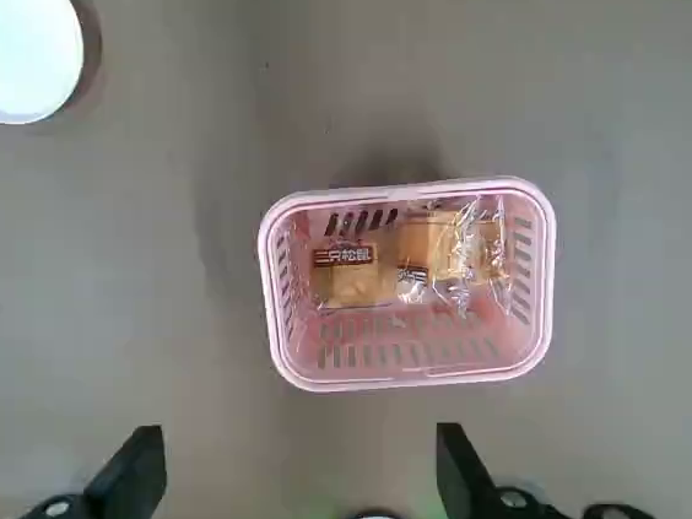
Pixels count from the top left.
(1) Checking: how far is the spot at (104, 34) from the spot at (140, 6)?
A. 35 millimeters
B. 53 millimeters
Solution: B
(2) Give the depth of the spot at (201, 295) relative to the camera.
A. 2639 millimeters
B. 614 millimeters
C. 1623 millimeters
D. 998 millimeters
Solution: B
(3) How far would I have to move to get from the spot at (422, 4) to the spot at (82, 102) in a straight line?
A. 197 millimeters
B. 411 millimeters
Solution: B
(4) depth of the spot at (82, 102)
A. 255 millimeters
B. 1202 millimeters
C. 554 millimeters
Solution: C
